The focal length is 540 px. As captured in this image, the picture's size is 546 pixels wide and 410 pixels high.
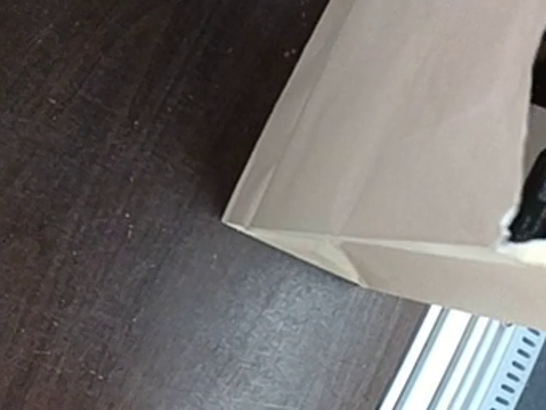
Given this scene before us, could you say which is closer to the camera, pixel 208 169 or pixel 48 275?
pixel 48 275

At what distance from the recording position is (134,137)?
0.329 meters

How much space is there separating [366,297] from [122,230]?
17.3cm

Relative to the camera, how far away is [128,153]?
1.076 feet

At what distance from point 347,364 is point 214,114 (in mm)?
195

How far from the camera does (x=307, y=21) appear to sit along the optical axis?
14.36 inches

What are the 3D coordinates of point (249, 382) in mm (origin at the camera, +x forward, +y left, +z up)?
(346, 17, -118)

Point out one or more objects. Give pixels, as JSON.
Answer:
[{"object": "bag", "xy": [439, 112]}]

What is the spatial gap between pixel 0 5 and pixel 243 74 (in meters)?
0.170

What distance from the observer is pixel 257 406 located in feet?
1.139

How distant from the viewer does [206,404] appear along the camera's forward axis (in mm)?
338

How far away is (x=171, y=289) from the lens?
0.334 m

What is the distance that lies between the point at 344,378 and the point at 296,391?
3.6 cm

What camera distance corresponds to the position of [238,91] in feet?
1.144

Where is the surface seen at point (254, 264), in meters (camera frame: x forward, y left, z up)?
(0.349, 0.012, -0.038)

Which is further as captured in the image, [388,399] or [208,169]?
[388,399]

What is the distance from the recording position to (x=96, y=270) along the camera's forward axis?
321 millimetres

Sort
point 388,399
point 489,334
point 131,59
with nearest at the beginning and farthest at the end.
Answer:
point 131,59
point 388,399
point 489,334
